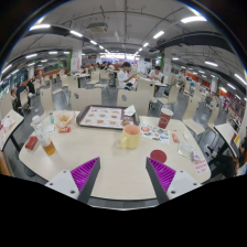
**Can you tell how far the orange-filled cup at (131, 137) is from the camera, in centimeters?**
about 43 centimeters

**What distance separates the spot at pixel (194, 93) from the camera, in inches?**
about 111 inches

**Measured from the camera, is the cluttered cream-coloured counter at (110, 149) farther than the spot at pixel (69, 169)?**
yes

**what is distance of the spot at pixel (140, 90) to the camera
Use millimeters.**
about 1842 millimeters

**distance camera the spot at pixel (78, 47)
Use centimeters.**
about 497 centimeters

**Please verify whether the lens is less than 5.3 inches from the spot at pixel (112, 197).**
no

